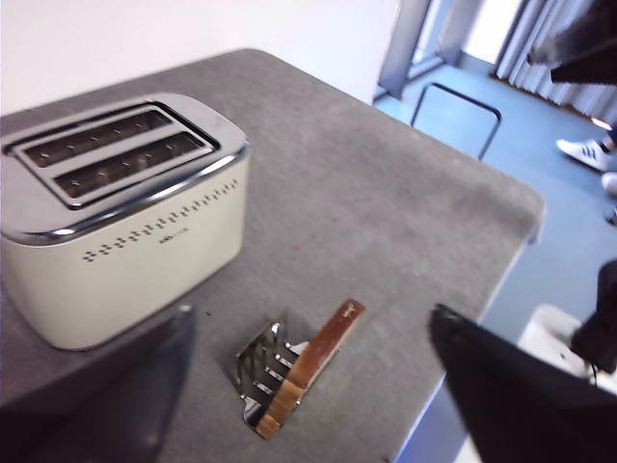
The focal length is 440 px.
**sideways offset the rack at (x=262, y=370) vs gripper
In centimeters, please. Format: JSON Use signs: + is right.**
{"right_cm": -5.8}

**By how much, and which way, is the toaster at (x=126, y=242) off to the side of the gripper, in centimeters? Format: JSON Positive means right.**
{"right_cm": -16.6}

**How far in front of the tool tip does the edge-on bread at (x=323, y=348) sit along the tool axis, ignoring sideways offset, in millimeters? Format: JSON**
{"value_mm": 182}

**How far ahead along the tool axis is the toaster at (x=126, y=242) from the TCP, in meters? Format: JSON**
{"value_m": 0.243}

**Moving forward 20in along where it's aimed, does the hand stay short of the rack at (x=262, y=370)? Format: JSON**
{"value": false}

